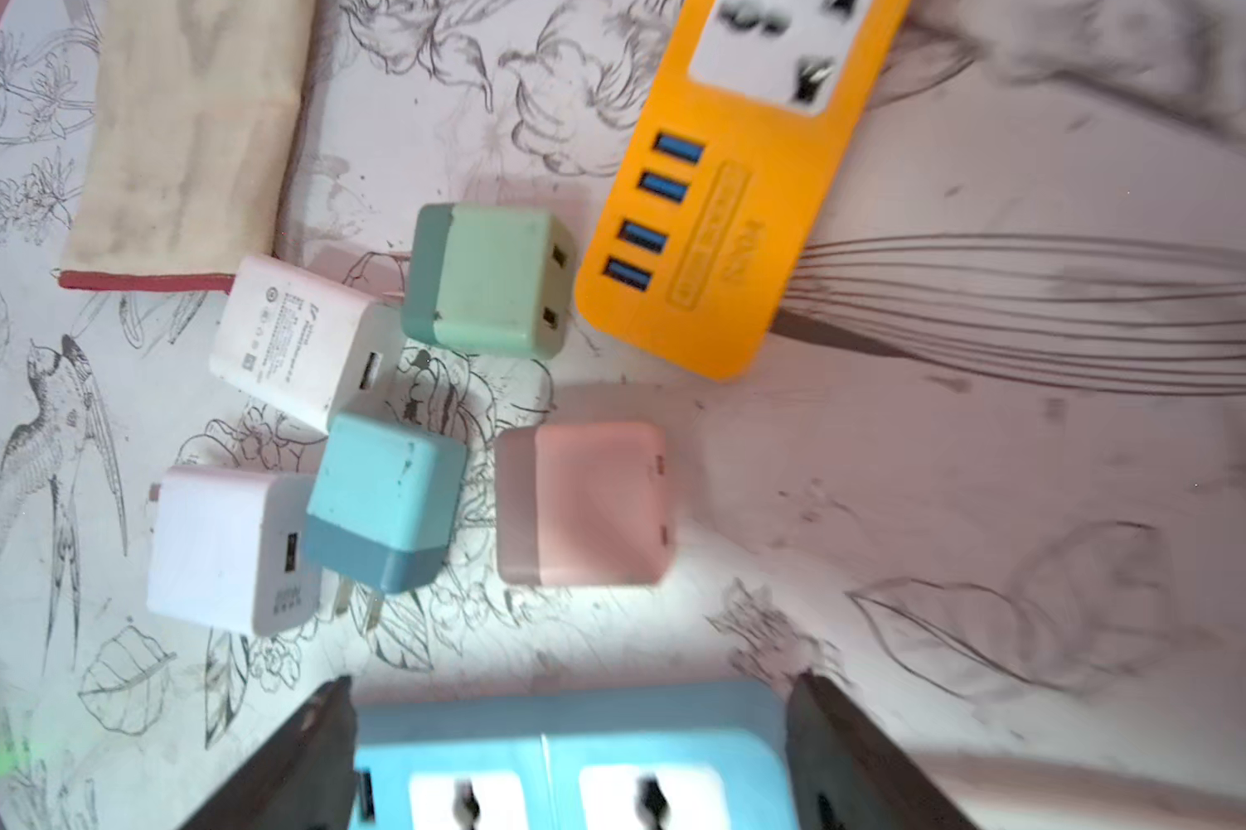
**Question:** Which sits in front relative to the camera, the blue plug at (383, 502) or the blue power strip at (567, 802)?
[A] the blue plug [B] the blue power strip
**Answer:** B

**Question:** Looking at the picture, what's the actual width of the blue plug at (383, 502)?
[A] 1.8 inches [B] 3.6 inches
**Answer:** A

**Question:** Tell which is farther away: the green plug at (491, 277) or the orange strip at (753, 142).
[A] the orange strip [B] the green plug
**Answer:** B

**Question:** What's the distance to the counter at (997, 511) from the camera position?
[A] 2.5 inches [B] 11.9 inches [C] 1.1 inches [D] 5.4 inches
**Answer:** D

